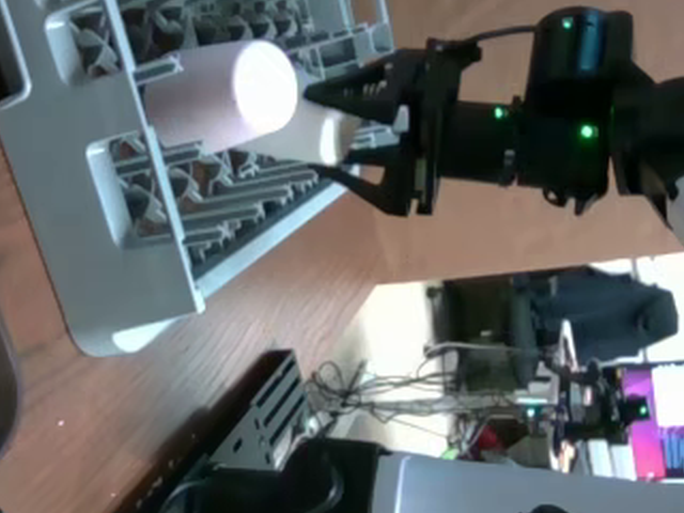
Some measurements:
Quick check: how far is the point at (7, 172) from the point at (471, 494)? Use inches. 13.3
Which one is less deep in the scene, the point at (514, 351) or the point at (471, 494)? point at (471, 494)
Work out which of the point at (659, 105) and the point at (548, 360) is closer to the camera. point at (659, 105)
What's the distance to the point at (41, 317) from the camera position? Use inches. 16.0
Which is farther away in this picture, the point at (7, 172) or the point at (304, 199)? point at (304, 199)
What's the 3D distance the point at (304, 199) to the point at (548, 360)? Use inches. 101.5
